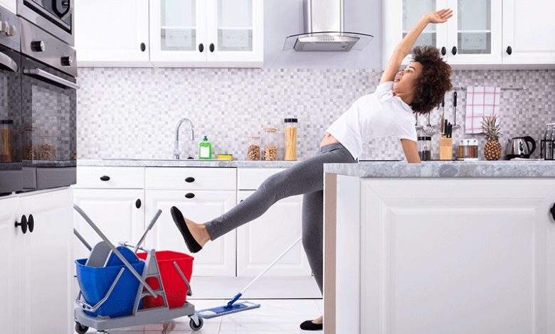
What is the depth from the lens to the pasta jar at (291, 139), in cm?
386.7
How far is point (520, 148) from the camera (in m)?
3.920
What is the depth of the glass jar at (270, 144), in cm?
390.2
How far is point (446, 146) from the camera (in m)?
3.969
